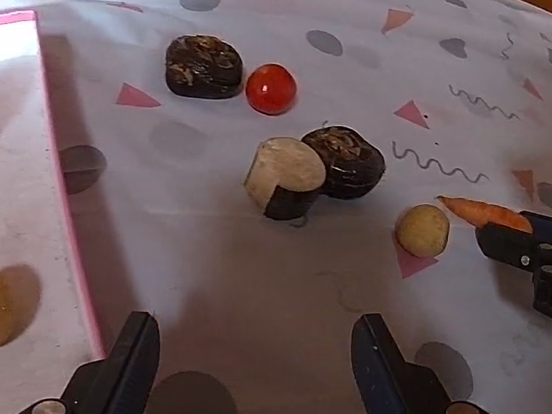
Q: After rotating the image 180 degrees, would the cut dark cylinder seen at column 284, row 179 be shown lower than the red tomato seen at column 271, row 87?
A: no
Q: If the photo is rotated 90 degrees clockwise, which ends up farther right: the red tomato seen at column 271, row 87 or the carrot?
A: the red tomato
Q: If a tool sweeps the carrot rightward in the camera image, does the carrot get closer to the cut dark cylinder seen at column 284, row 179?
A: no
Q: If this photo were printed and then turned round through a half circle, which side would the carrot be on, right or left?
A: left
